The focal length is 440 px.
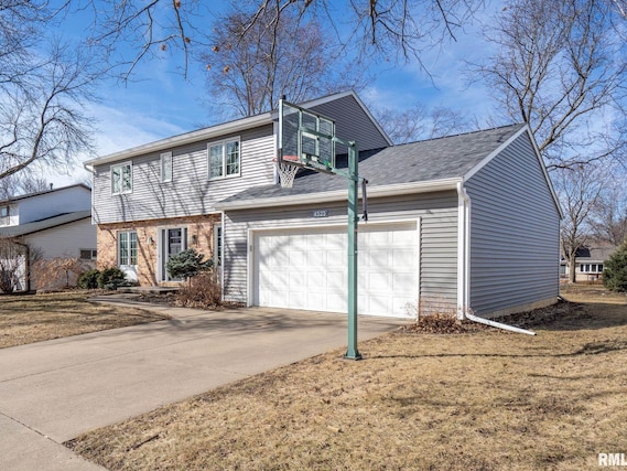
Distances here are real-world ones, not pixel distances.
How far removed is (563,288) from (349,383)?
25.9 meters

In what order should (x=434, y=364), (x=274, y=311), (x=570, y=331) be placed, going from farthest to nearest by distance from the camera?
(x=274, y=311)
(x=570, y=331)
(x=434, y=364)

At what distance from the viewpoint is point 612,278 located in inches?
948

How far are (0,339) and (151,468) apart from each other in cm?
660

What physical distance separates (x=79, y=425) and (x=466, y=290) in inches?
284

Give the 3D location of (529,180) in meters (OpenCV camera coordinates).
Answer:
(6.12, -1.56, 12.71)

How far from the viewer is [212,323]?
9547 millimetres

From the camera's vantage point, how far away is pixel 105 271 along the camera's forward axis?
17.5 meters

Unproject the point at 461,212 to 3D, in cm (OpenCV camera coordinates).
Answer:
(296, -47, 896)

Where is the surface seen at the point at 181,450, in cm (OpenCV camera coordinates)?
(-104, 169, 343)

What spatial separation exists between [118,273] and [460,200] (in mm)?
13843

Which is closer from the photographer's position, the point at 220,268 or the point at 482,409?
the point at 482,409

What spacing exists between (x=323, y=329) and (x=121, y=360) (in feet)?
12.6

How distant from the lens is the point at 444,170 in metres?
9.52

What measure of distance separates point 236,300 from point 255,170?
408cm

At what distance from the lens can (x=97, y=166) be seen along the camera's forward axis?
1904 cm

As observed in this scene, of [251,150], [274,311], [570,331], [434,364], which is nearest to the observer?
[434,364]

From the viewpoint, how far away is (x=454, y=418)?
3926mm

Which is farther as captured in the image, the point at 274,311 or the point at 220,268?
the point at 220,268

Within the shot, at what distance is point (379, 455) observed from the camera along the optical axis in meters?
3.30

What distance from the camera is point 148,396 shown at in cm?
478

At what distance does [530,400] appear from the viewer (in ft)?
14.3

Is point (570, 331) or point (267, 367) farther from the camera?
point (570, 331)
